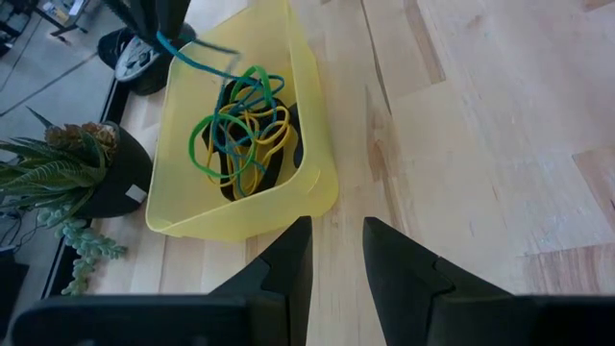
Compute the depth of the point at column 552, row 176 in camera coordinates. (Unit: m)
0.169 m
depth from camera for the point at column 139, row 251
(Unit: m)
0.303 m
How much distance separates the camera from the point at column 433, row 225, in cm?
18.7 cm
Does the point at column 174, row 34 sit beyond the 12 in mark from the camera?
no
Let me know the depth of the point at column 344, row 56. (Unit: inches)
11.1 in
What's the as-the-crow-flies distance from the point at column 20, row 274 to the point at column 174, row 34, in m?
2.653 m
